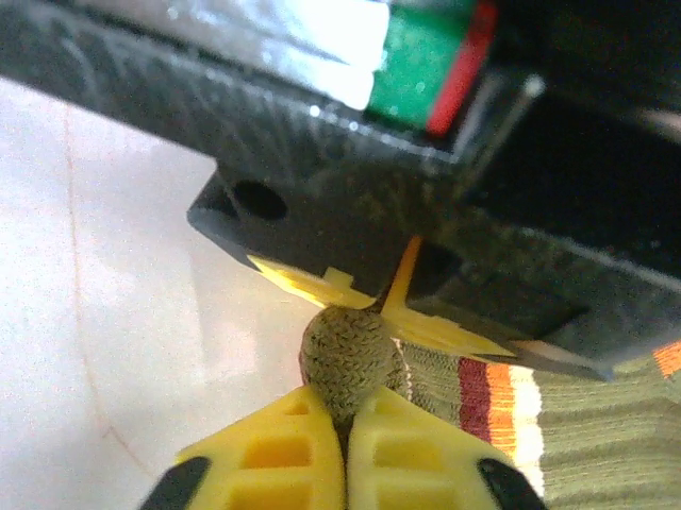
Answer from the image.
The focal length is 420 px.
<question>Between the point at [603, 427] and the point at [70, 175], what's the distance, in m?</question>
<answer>0.184</answer>
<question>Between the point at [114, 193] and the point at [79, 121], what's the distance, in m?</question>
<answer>0.019</answer>
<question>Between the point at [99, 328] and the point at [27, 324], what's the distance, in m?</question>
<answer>0.014</answer>
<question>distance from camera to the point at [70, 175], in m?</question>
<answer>0.096</answer>
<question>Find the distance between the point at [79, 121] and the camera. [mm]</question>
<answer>99</answer>
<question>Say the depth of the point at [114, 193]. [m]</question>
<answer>0.099</answer>
